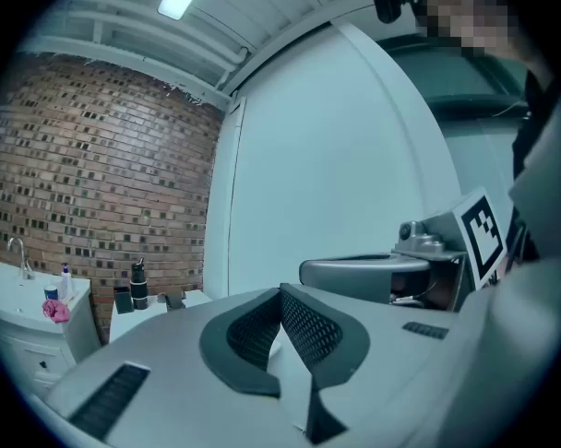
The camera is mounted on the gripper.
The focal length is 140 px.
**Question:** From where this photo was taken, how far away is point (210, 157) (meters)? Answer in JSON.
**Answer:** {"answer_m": 1.102}

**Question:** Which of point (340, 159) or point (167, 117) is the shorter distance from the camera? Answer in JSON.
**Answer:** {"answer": "point (340, 159)"}

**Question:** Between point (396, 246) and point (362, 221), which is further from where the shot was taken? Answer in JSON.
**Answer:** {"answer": "point (362, 221)"}

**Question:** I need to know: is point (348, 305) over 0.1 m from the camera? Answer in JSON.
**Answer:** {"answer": false}

